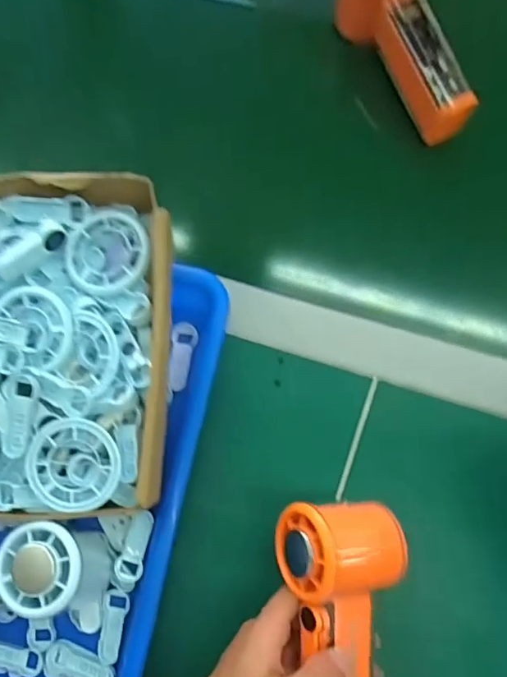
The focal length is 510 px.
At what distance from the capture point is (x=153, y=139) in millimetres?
897

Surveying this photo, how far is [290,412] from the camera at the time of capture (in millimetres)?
391

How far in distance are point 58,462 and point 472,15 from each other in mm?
843

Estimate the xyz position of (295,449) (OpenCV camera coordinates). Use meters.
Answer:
(0.030, 0.086, 0.381)

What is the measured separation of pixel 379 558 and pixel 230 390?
159 mm

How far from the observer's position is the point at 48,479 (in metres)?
0.29

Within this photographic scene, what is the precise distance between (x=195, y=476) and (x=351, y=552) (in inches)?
5.13

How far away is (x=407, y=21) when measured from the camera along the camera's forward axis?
44.0cm

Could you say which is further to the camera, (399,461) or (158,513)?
(399,461)

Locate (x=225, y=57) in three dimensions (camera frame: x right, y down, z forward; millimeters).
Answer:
(-54, -407, 872)

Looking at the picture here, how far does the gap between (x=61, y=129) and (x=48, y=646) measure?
29.10 inches

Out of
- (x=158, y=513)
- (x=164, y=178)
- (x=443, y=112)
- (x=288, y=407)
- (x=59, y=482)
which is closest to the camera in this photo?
(x=59, y=482)

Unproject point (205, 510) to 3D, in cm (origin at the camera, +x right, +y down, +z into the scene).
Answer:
(-3.5, 12.7, 35.6)

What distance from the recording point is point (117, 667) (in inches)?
12.31

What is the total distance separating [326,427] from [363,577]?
12.8 cm

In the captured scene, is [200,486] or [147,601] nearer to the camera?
[147,601]

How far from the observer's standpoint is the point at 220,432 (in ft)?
1.23

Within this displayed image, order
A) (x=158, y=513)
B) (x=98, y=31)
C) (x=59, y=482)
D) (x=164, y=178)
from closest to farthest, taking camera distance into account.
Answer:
(x=59, y=482) → (x=158, y=513) → (x=98, y=31) → (x=164, y=178)

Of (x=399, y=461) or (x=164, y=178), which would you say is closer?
(x=399, y=461)

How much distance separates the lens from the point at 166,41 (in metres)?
0.83

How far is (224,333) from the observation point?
38.0 centimetres

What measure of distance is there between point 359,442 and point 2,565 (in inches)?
10.39

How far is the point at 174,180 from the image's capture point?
943mm
